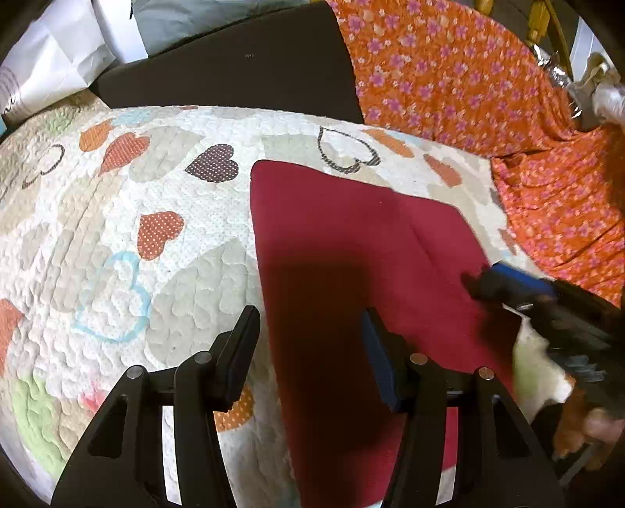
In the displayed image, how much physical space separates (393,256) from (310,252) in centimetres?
6.8

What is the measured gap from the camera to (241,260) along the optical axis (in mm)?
214

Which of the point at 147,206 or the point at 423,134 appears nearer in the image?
the point at 147,206

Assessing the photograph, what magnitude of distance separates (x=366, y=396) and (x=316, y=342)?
44 millimetres

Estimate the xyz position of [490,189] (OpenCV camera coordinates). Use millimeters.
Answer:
(411, -153, 420)

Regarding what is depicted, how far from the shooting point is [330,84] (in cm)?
38.7

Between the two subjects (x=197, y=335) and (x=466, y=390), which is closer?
(x=466, y=390)

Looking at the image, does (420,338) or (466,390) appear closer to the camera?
(466,390)

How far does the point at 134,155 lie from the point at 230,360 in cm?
33.9

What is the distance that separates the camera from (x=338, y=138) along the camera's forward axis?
14.00 inches

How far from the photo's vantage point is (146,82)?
0.326m

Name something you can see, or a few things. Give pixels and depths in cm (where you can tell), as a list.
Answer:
- dark red garment [352,274]: 16.1 cm
- orange floral cloth [488,98]
- heart-patterned quilt [137,235]: 20.9 cm

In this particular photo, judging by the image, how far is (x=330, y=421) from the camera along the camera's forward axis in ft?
0.357

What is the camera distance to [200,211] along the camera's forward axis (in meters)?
0.235

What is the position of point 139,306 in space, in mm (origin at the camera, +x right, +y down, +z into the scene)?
(-150, 43, 172)

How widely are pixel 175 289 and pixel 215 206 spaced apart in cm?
9.9

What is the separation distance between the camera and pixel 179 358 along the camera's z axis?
15.7 cm

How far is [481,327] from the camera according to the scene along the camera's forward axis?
0.474 feet
